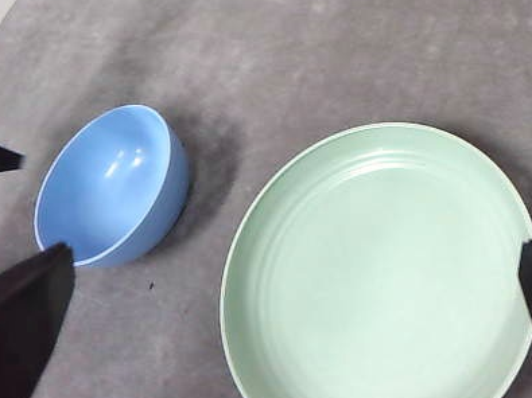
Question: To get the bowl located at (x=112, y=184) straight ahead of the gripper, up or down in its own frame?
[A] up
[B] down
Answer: B

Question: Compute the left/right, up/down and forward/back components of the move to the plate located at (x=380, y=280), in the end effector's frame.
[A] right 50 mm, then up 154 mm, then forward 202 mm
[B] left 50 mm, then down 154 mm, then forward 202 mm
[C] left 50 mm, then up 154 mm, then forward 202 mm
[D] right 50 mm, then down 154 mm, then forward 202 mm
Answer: D

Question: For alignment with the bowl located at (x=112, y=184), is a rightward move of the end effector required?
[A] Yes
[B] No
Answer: B

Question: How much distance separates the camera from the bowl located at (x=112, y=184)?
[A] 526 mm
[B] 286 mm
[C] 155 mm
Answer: A

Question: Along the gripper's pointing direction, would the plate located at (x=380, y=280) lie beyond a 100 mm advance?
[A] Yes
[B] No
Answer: A

